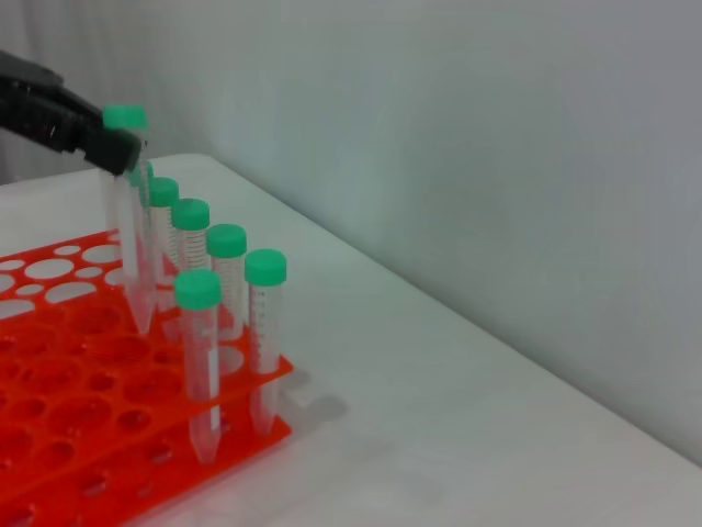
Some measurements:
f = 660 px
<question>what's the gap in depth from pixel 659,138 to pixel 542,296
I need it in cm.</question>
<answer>~9.1 centimeters</answer>
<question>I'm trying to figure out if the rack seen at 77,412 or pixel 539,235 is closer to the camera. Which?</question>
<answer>the rack seen at 77,412</answer>
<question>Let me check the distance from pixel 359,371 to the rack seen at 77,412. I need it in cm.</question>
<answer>~17.4 centimeters</answer>
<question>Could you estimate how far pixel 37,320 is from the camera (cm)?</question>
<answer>~37.3 centimeters</answer>
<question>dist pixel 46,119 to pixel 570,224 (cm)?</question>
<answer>~29.5 centimeters</answer>
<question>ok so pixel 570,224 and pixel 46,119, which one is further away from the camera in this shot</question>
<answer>pixel 570,224</answer>
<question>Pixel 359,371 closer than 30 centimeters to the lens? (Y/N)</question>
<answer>N</answer>
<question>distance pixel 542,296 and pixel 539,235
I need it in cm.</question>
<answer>~4.3 centimeters</answer>
